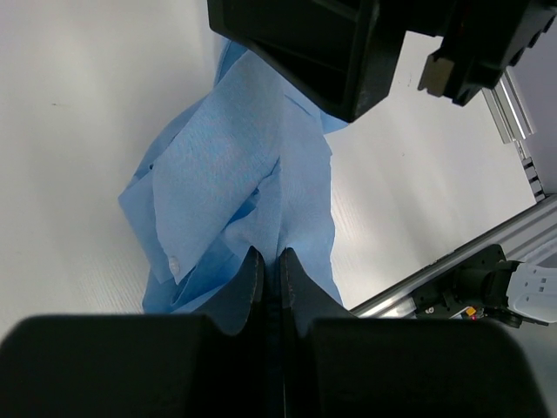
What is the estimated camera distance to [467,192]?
0.601m

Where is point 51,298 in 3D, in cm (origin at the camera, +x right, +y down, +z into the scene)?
(-28.5, 10.7, 41.9)

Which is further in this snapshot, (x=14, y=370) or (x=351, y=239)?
(x=351, y=239)

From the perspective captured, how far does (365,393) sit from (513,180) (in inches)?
29.35

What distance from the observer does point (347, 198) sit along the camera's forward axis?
53.6 cm

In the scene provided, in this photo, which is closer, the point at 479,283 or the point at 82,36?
the point at 82,36

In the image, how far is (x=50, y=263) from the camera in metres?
0.421

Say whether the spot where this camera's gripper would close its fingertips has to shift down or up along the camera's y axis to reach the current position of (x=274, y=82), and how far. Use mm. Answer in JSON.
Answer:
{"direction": "up", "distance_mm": 76}

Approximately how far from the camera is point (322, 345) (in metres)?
0.033

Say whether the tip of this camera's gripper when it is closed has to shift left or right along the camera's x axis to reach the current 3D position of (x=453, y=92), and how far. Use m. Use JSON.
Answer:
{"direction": "right", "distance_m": 0.044}

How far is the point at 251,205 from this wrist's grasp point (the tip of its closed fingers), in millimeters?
25

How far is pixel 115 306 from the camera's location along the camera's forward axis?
0.437 m

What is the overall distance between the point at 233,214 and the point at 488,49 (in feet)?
0.367

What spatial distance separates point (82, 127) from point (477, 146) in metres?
0.643

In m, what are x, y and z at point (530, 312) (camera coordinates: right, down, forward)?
(0.309, 0.123, 0.413)

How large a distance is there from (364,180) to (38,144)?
0.459 m

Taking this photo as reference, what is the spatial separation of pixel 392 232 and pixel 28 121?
538 mm

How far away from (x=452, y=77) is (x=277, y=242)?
0.268 ft

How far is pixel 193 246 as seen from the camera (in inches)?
6.50

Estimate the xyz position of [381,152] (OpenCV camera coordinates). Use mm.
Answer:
(168, -98, 558)

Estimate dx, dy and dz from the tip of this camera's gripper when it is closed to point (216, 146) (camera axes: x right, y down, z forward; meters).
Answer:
(-0.026, -0.049, 0.002)

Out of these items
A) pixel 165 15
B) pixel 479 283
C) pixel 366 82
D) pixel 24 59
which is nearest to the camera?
pixel 366 82

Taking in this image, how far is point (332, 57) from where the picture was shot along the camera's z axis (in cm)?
9.4

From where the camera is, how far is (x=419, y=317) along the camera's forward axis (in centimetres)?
54.6

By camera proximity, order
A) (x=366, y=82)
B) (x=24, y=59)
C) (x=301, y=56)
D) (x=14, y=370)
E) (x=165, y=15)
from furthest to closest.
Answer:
(x=165, y=15) > (x=24, y=59) > (x=301, y=56) > (x=366, y=82) > (x=14, y=370)

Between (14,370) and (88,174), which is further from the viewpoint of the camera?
(88,174)

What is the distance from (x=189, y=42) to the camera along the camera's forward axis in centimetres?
48.4
